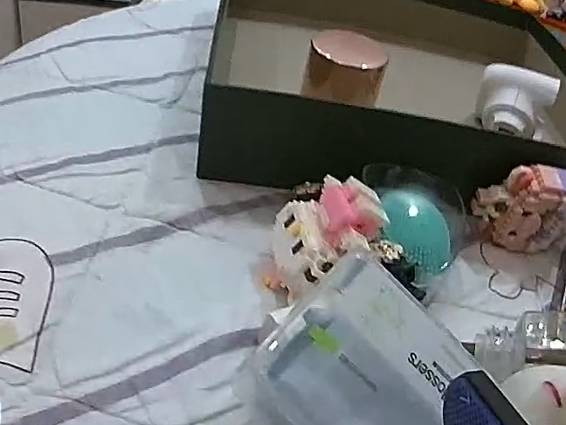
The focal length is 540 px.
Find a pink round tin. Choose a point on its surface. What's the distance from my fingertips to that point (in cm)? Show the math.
Where the fingertips would meet: at (215, 361), depth ≈ 13.1 cm
Pink round tin: at (344, 67), depth ≈ 27.2 cm
Ahead = object depth − fingertip depth = 27.2 − 13.1 = 14.1 cm
Right of the fingertips ≈ 6.8 cm
Down from the fingertips ≈ -11.6 cm
Straight-line distance = √(ahead² + right² + down²) = √(14.1² + 6.8² + (-11.6)²) = 19.5 cm
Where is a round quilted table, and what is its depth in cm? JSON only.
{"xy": [99, 344], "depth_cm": 19.5}
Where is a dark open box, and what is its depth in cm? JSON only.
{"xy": [368, 148], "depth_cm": 25.1}
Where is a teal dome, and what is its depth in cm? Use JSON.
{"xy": [413, 228], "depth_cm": 22.7}
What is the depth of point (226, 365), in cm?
19.6
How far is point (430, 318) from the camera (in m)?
0.163
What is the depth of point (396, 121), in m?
0.239
